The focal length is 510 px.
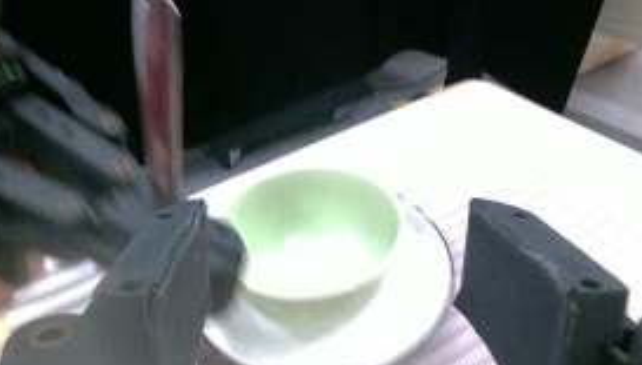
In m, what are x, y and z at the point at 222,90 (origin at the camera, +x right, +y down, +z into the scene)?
(-0.289, -0.267, 1.490)

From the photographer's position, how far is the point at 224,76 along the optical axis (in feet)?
4.823

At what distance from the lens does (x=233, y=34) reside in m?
1.412

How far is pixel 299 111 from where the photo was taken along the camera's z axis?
170.3 centimetres

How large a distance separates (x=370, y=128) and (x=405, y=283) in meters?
0.219

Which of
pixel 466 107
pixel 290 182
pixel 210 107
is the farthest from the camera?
pixel 210 107

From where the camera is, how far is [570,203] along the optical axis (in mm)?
425

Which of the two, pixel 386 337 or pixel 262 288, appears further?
pixel 386 337

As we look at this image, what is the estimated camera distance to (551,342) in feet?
0.246

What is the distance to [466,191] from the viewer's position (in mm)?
448

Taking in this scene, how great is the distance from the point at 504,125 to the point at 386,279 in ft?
0.784

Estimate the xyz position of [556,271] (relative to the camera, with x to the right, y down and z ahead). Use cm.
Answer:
(3.4, 1.3, 7.5)

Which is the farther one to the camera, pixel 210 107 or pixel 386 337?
pixel 210 107

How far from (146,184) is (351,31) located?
5.115 feet

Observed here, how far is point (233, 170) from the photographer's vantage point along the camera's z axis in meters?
1.671

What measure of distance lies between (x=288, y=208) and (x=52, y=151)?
226 millimetres

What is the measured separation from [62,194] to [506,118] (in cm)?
47.8

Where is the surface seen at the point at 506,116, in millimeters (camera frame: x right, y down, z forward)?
(189, -67, 535)

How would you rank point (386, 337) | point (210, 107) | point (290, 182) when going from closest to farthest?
1. point (386, 337)
2. point (290, 182)
3. point (210, 107)

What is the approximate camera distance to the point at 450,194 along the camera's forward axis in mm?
446

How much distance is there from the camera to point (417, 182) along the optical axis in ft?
1.519

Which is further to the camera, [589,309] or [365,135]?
[365,135]

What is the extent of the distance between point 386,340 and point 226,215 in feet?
0.436
